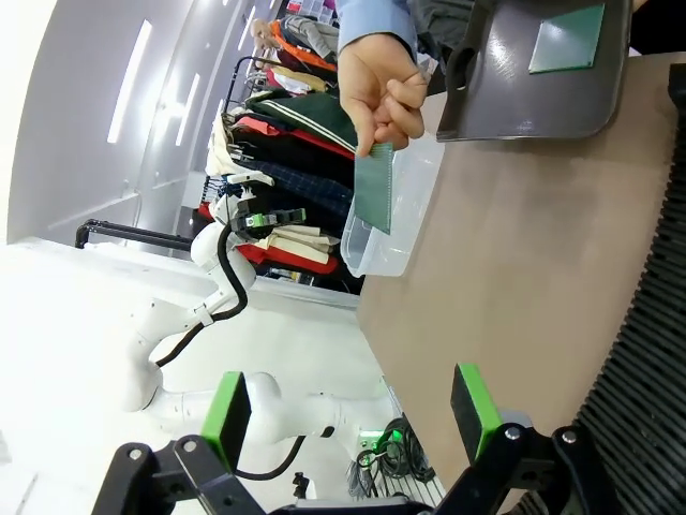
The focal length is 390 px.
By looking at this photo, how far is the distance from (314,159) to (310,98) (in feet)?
0.999

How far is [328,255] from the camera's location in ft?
6.880

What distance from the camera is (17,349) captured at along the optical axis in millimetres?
1727

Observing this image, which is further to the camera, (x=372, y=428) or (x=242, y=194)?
(x=372, y=428)

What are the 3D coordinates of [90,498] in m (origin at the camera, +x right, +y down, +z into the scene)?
(-1.929, 1.763, 2.100)

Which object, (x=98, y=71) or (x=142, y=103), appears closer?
(x=98, y=71)

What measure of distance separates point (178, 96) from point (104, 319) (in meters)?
3.632

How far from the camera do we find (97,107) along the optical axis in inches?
90.36

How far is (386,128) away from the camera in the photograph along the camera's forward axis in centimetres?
36.4

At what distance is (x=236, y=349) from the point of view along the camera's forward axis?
1983 mm

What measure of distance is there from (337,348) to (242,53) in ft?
19.987

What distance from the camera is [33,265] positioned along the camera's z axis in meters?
1.630

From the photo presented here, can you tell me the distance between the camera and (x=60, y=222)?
2.205 meters

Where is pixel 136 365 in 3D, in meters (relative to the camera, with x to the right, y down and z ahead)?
(-0.490, 0.233, 0.804)

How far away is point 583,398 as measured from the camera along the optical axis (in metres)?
0.301

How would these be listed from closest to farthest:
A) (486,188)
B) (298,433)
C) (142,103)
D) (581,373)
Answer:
(581,373) → (486,188) → (298,433) → (142,103)

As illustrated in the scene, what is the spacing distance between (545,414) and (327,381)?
1.864 metres

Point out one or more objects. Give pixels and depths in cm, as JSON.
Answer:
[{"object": "slotted black rack", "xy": [643, 323], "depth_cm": 24.2}]
